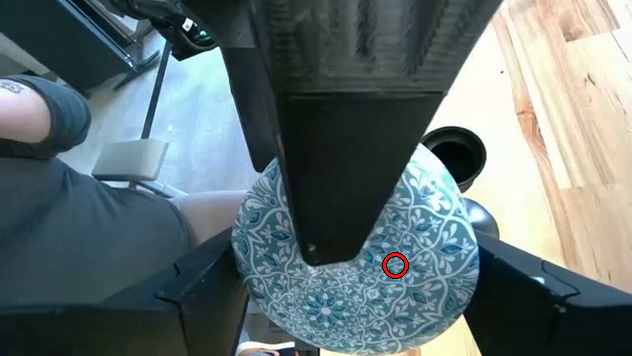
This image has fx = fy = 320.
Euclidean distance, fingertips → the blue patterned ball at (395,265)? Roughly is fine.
4 centimeters
